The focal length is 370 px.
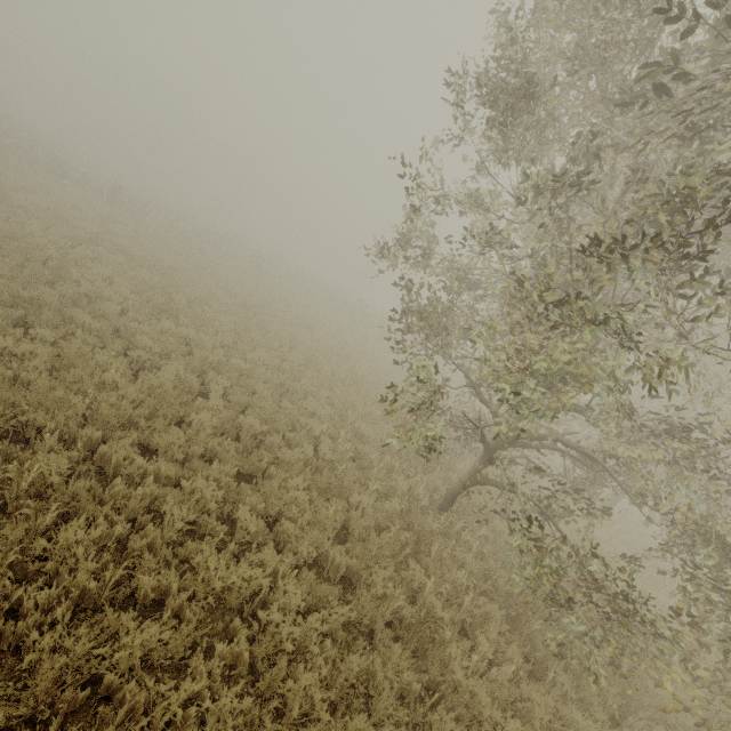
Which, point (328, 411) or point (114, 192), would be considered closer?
point (328, 411)

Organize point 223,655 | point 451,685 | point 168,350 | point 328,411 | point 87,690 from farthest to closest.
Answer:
1. point 328,411
2. point 168,350
3. point 451,685
4. point 223,655
5. point 87,690

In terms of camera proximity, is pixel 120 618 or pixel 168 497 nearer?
pixel 120 618

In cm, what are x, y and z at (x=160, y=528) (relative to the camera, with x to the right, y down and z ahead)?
(-287, 228, 511)

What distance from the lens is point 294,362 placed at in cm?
1356

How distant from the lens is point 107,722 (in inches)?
122

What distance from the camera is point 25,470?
4371 millimetres

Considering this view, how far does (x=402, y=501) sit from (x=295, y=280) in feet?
85.0

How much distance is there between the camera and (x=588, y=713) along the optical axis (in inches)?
221

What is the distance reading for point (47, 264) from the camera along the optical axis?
1091 cm

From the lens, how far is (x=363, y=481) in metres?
8.44

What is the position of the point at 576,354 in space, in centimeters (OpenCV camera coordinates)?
(219, -11, 380)

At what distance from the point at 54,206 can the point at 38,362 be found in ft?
45.9

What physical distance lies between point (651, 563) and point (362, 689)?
42.7ft

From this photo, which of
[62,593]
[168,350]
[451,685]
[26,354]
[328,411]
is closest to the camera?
[62,593]

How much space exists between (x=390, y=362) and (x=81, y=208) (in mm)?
18626

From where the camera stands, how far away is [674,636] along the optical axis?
4.95 m

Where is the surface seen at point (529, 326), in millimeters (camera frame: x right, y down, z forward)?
(2205, -530, 4918)

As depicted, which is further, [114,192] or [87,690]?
[114,192]

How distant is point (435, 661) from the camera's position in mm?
5086

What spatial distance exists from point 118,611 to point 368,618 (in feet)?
9.98

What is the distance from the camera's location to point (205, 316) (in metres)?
12.9
